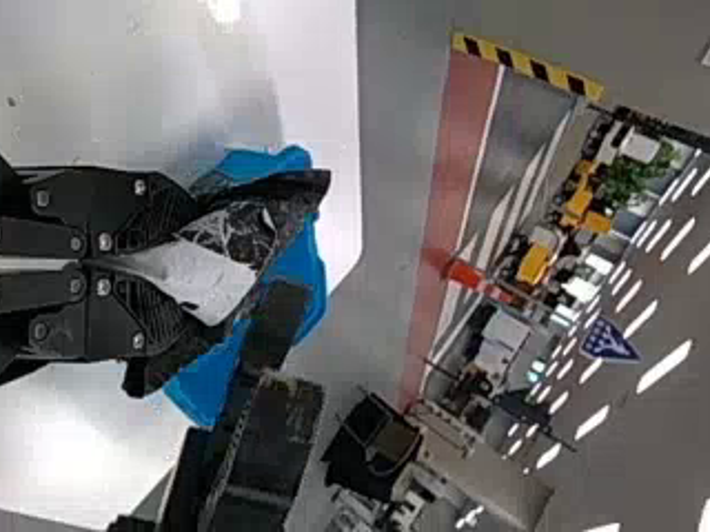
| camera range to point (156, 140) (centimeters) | 40 |
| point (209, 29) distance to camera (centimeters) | 39 |
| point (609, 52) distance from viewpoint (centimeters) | 209 |
